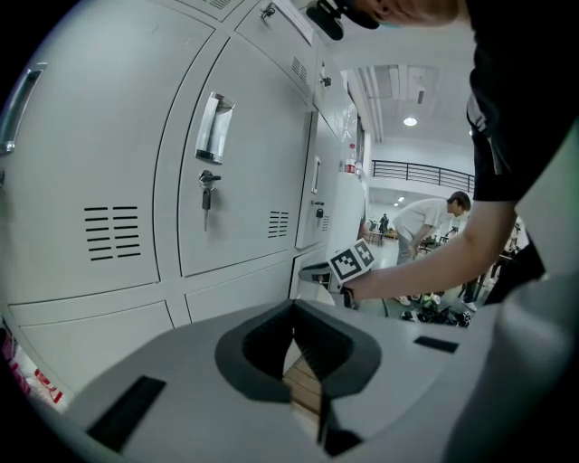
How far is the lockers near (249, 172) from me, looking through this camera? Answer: 0.224 m
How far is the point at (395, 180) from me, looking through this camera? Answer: 4.381 m
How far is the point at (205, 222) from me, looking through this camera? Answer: 0.179 m
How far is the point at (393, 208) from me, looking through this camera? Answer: 4.601 m
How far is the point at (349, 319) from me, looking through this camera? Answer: 0.071 m
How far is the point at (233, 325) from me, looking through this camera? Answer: 0.066 m
